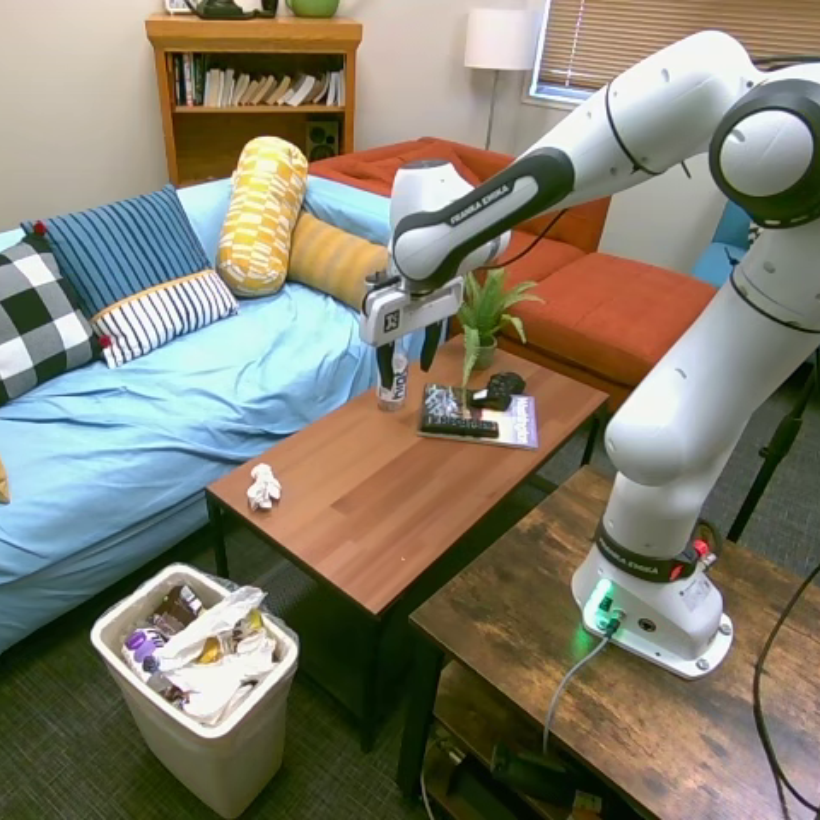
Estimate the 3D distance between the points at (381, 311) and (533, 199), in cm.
30.4
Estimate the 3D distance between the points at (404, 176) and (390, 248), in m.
0.107
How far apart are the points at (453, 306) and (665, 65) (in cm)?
49.9
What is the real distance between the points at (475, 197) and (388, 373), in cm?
36.5
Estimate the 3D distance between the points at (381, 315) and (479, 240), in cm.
23.0
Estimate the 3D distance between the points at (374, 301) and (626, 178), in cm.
37.8
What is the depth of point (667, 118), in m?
0.658
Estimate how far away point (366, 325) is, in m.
1.009
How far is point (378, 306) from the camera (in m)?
0.987
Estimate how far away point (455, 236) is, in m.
0.815
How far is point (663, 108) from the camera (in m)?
0.655
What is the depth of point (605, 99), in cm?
70.0
